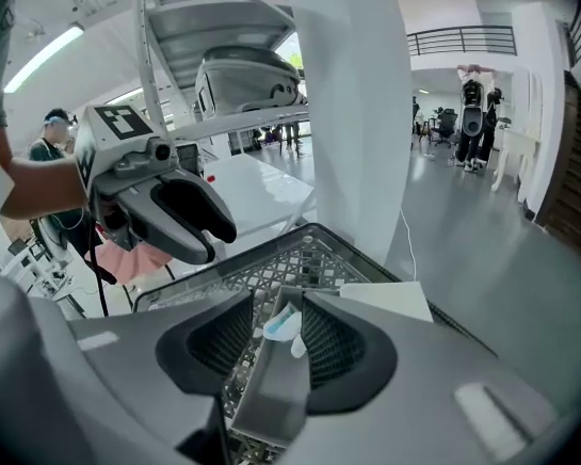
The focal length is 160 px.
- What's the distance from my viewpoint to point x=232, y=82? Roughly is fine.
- 40 centimeters
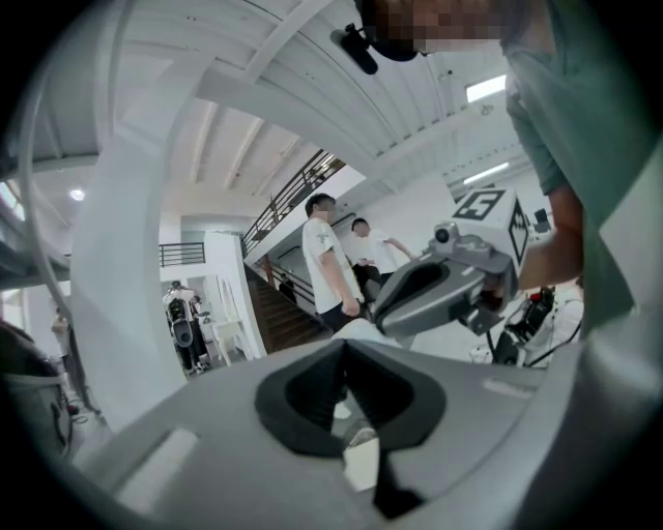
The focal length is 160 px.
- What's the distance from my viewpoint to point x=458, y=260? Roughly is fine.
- 14 centimeters
